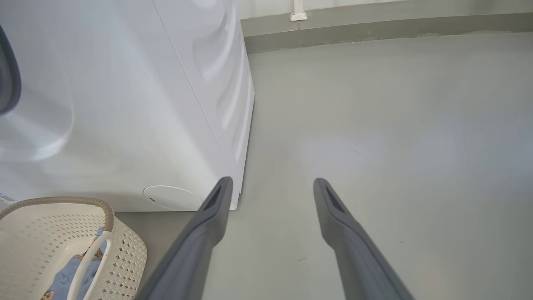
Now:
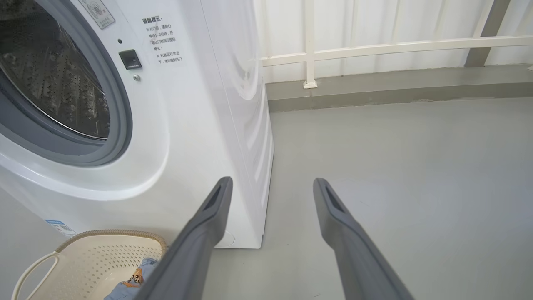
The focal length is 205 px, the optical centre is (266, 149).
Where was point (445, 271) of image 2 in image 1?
[453, 228]
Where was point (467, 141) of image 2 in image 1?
[479, 80]
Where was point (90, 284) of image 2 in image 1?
[44, 258]
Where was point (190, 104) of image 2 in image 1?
out of view
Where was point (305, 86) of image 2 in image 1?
[292, 17]
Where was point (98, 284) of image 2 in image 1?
[55, 258]
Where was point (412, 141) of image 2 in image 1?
[416, 80]
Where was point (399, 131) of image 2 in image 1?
[402, 69]
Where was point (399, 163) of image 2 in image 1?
[401, 105]
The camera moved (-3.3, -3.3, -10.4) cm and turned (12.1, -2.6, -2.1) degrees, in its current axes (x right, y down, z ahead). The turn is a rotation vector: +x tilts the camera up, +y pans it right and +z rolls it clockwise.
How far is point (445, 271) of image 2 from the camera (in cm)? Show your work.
In image 1: (453, 228)
Lens distortion: too large to triangulate
Depth ≈ 38.2 cm
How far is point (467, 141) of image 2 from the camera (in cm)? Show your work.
In image 1: (479, 80)
Lens distortion: too large to triangulate
Depth ≈ 65.5 cm
